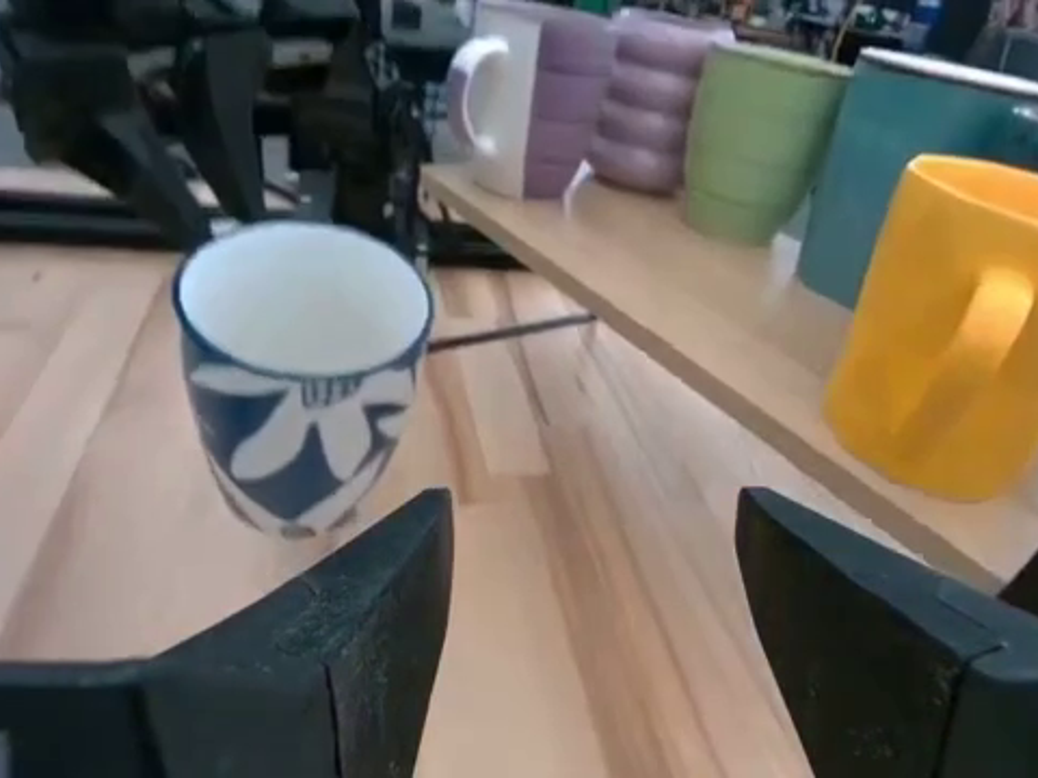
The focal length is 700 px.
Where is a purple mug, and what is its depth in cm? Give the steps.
Location: (530, 68)
Opposite edges: (447, 79), (594, 116)
Apparent span = √((594 - 447)² + (116 - 79)²) = 152 px
Physical span ≈ 8.9 cm
Distance from the camera = focal length · physical span / apparent span = 700 · 8.9 / 152 = 41.0 cm
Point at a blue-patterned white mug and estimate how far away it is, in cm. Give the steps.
Location: (299, 299)
Opposite edges: (292, 223), (332, 525)
Apparent span = √((332 - 292)² + (525 - 223)²) = 305 px
Physical span ≈ 11.7 cm
Distance from the camera = focal length · physical span / apparent span = 700 · 11.7 / 305 = 26.9 cm
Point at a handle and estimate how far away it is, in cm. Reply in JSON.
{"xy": [1002, 301], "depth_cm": 18.7}
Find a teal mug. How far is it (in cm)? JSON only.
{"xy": [924, 106], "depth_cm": 31.4}
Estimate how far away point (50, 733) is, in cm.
3.4
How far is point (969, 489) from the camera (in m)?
0.240
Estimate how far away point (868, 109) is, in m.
0.337
